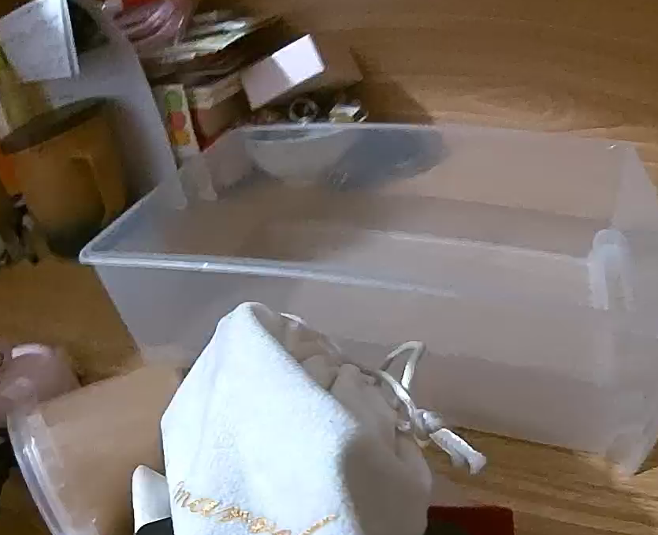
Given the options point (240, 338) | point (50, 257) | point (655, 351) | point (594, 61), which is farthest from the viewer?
point (50, 257)

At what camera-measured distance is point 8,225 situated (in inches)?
17.02

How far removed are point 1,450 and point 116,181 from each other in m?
0.215

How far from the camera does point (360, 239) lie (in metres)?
0.322

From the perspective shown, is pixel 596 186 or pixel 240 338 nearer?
pixel 240 338

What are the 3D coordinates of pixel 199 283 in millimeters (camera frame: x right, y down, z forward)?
(-52, 6, 192)

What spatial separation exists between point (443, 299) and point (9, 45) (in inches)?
15.81

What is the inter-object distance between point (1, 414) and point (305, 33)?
37.3cm

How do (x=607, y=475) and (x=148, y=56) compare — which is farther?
(x=148, y=56)

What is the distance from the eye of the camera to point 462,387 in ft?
0.590

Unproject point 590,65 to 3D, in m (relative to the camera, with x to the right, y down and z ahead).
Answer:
(0.206, -0.169, 0.326)

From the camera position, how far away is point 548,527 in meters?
0.150

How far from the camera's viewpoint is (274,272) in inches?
6.80

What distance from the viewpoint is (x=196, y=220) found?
27.9 centimetres

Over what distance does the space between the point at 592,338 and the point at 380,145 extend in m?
0.189

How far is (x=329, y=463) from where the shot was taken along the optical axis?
0.077 meters

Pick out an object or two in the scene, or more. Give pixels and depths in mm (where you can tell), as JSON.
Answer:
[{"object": "clear plastic bin", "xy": [651, 344]}, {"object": "white drawstring pouch", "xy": [296, 533], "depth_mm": 71}]

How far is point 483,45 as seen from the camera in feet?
1.161
